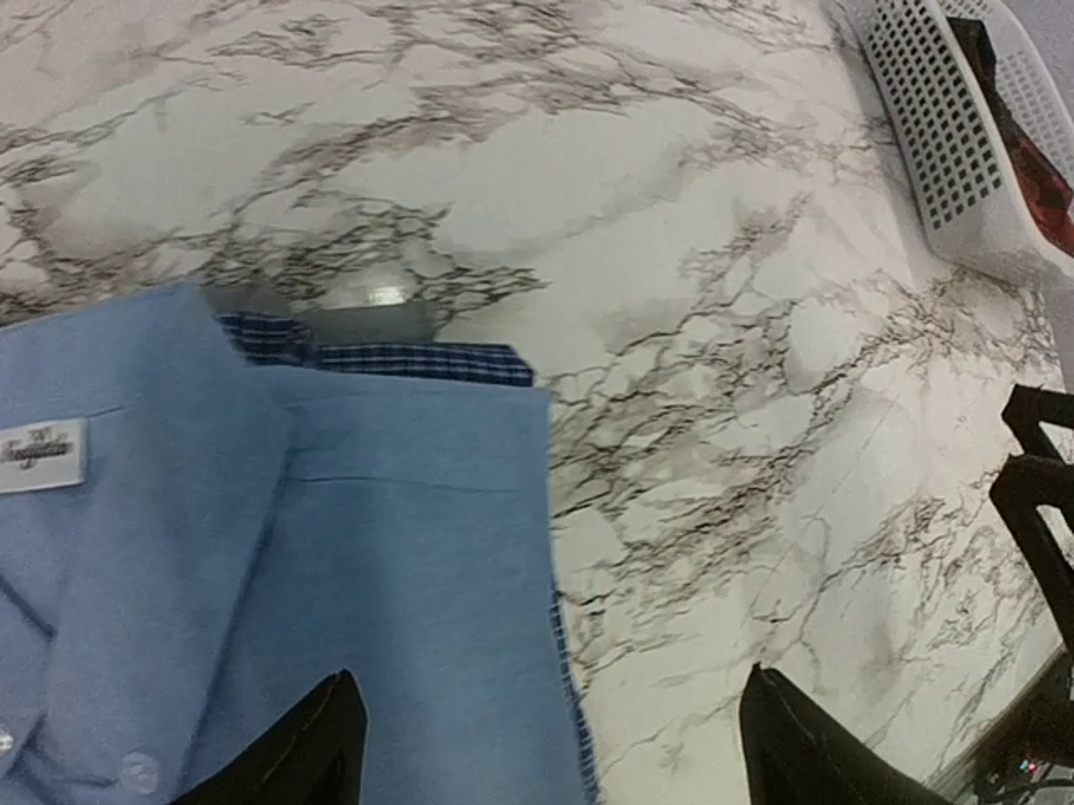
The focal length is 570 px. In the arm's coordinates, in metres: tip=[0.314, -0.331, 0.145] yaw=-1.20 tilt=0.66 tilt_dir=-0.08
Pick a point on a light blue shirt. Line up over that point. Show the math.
Light blue shirt: at (274, 529)
Where the gripper would land: (483, 635)
Error right in the picture ≈ -0.056 m
Error up in the picture ≈ 0.030 m
Picture right, in the arm's axes = (cos(yaw), sin(yaw)) = (cos(-1.20), sin(-1.20)) = (0.362, -0.932)
Picture up, in the arm's axes = (-sin(yaw), cos(yaw)) = (0.932, 0.362)
Move = error right * picture right + error up * picture up = -0.056 * (0.362, -0.932) + 0.030 * (0.932, 0.362) = (0.008, 0.063) m
New position = tip + move = (0.314, -0.331) + (0.008, 0.063) = (0.322, -0.268) m
Length of the move = sqrt(0.008^2 + 0.063^2) = 0.064 m
Lined up already (within 0.02 m)? 0.064 >= 0.02, so no
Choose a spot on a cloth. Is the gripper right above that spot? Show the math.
Cloth: at (271, 339)
Where the gripper would land: (483, 635)
Error right in the picture ≈ -0.063 m
Error up in the picture ≈ 0.086 m
Picture right, in the arm's axes = (cos(yaw), sin(yaw)) = (cos(-1.20), sin(-1.20)) = (0.362, -0.932)
Picture up, in the arm's axes = (-sin(yaw), cos(yaw)) = (0.932, 0.362)
Move = error right * picture right + error up * picture up = -0.063 * (0.362, -0.932) + 0.086 * (0.932, 0.362) = (0.057, 0.090) m
New position = tip + move = (0.314, -0.331) + (0.057, 0.090) = (0.371, -0.241) m
Length of the move = sqrt(0.057^2 + 0.090^2) = 0.107 m
Lined up (within 0.02 m)? 0.107 >= 0.02, so no
